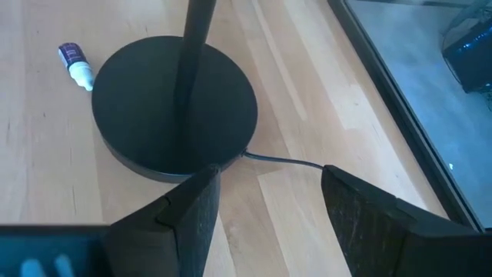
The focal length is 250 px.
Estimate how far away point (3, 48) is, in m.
0.226
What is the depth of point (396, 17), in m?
2.370
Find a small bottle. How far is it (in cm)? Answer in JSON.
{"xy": [71, 53], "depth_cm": 22.6}
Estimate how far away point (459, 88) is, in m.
2.183
